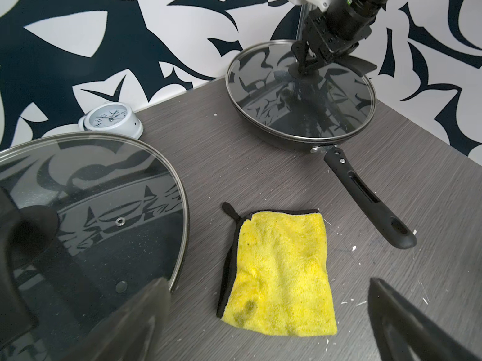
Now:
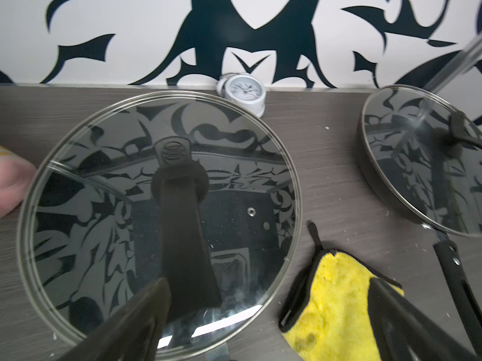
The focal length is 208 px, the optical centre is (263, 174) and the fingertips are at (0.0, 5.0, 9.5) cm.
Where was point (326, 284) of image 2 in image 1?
[251, 249]
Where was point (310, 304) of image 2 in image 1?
[239, 275]
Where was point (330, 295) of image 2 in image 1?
[259, 256]
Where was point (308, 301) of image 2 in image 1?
[235, 274]
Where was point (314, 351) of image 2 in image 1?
[258, 315]
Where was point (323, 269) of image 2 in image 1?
[245, 237]
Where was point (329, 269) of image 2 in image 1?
[251, 233]
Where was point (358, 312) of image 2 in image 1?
[285, 254]
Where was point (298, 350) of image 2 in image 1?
[242, 325]
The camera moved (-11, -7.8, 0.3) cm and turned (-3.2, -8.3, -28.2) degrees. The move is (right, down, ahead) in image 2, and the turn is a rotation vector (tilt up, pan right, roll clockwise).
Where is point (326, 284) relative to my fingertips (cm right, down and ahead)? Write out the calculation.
Match in image 1: (251, 249)
Lens distortion: small
Without the rotation = (251, 249) rotated by (3.2, 8.3, 28.2) degrees = (250, 229)
Shift in x = 250 - 326 = -76 px
Pixels from centre = 250 - 263 = -13 px
Depth = (focal length · move right - pixels from centre · move ahead) / shift = (208 · (-11) - (-13) · 0.3) / (-76) = (-2288 - (-3.9)) / (-76) = -2284.1 / (-76) = 30.1 cm
Right of the camera ≈ 9.0 cm
Down from the camera ≈ 15.0 cm
Offset = (right, down, depth) - fingertips = (9.0, 15.0, 30.1) - (0.0, 5.0, 9.5) = (9.0, 10.0, 20.6) cm
Would closing now pinch that exact spot? no
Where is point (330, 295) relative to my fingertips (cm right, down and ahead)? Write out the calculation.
Match in image 1: (259, 256)
Lens distortion: small
Without the rotation = (259, 256) rotated by (3.2, 8.3, 28.2) degrees = (253, 239)
Shift in x = 253 - 330 = -77 px
Pixels from centre = 253 - 263 = -10 px
Depth = (focal length · move right - pixels from centre · move ahead) / shift = (208 · (-11) - (-10) · 0.3) / (-77) = (-2288 - (-3)) / (-77) = -2285 / (-77) = 29.7 cm
Right of the camera ≈ 9.5 cm
Down from the camera ≈ 16.2 cm
Offset = (right, down, depth) - fingertips = (9.5, 16.2, 29.7) - (0.0, 5.0, 9.5) = (9.5, 11.2, 20.2) cm
Would closing now pinch that exact spot? no
